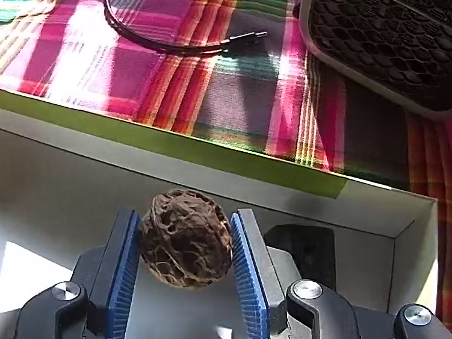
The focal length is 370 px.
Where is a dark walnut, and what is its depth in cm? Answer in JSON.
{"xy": [185, 232], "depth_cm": 10.2}
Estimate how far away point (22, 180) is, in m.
0.165
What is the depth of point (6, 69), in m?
0.217
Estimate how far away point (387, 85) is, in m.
0.171
